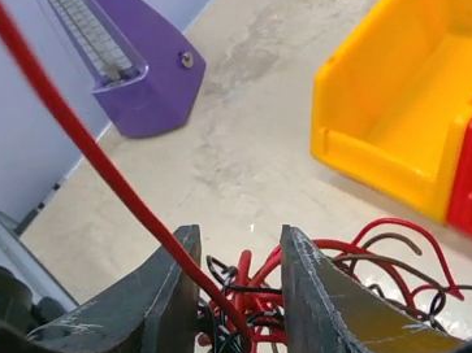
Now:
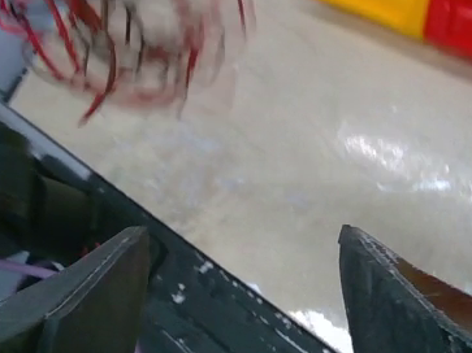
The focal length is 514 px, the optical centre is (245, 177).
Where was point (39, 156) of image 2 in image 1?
[38, 300]
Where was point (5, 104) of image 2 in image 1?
[16, 237]
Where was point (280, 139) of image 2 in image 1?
hidden
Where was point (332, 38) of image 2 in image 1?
[350, 209]
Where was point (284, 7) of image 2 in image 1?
[303, 172]
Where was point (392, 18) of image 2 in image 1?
[412, 199]
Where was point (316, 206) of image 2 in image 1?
out of view
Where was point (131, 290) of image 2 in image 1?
on the gripper
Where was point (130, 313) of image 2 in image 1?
on the gripper
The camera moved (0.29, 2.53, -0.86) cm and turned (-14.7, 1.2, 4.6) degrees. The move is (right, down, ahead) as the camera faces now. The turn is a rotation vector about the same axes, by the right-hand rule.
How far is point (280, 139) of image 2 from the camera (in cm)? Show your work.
Match in image 1: hidden, so can't triangulate
Depth ≈ 38.4 cm
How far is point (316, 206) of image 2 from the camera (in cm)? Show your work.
Match in image 1: out of view, so can't triangulate
Depth ≈ 35.2 cm
